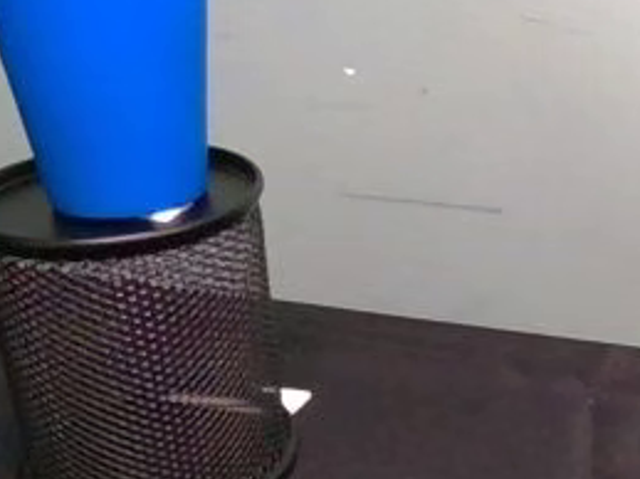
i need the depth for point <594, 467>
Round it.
31 cm.
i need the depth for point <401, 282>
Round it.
74 cm.
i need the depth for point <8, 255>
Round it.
27 cm.
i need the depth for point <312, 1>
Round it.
68 cm.
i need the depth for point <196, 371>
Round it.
28 cm.
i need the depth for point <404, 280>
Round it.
74 cm.
